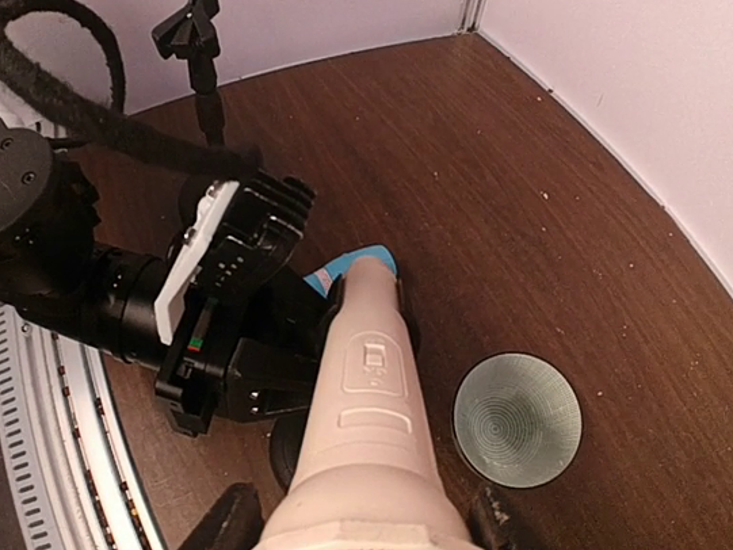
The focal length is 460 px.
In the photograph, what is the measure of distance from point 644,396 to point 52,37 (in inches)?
32.28

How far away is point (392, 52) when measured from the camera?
0.668 m

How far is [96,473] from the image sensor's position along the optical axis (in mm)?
322

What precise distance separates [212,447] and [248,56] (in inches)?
21.75

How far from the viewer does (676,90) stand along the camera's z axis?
0.488 meters

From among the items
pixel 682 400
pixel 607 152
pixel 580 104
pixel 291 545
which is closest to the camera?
pixel 291 545

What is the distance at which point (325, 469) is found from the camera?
0.087 meters

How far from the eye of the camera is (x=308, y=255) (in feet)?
1.502

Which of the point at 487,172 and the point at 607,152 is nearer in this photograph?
the point at 487,172

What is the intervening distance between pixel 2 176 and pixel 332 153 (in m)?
0.421

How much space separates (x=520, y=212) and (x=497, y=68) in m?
0.312

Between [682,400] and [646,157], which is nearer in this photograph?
[682,400]

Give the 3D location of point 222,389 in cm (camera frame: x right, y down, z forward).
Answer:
(-6.5, 5.2, 19.7)

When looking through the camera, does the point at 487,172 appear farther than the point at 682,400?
Yes

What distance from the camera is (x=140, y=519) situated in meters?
0.309

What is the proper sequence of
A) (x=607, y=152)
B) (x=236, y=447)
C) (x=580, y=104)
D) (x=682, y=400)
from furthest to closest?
1. (x=580, y=104)
2. (x=607, y=152)
3. (x=682, y=400)
4. (x=236, y=447)

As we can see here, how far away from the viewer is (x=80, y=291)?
0.636 feet

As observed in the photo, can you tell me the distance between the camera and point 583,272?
1.578 ft

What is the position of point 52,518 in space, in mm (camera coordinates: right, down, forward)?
(-266, 211, 291)

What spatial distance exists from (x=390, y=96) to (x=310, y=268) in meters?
0.299

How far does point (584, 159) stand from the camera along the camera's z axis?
1.917 feet

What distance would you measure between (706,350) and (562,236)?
0.763 ft

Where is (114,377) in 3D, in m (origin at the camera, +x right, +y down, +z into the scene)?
(-0.228, 0.095, 0.368)
